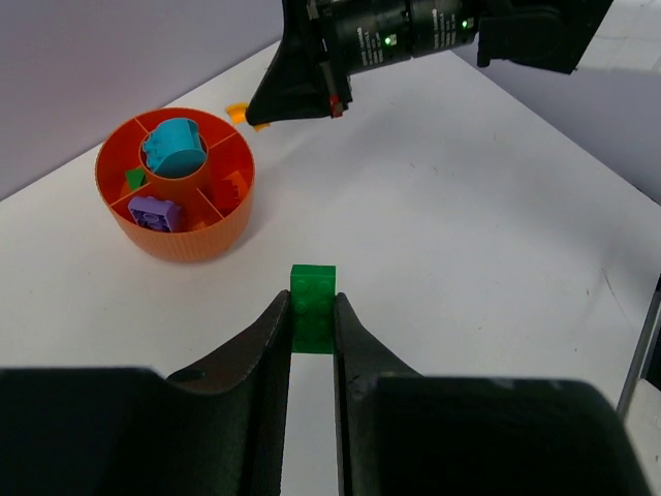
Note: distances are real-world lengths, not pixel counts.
### Between the point at x=410, y=153 and the point at x=226, y=327, what's the distance?
15 inches

### Between the point at x=322, y=217 and the point at x=510, y=351, what's the distance?
11 inches

### Between the point at x=435, y=342 and the point at x=179, y=256, what's the distance?
12 inches

### Which is farther out, the point at x=410, y=153 or the point at x=179, y=256?
the point at x=410, y=153

### Estimate depth: the point at x=510, y=351.
20 inches

